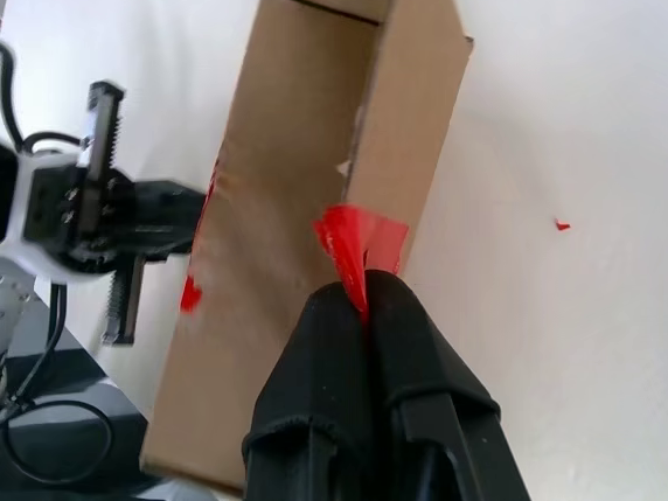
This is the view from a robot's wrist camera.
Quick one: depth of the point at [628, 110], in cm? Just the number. 16.3
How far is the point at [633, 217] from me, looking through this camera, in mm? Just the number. 160
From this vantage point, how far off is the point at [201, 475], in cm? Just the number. 12.0
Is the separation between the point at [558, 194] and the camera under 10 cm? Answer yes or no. No
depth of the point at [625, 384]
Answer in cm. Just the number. 15.8
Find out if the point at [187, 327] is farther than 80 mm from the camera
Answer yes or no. Yes
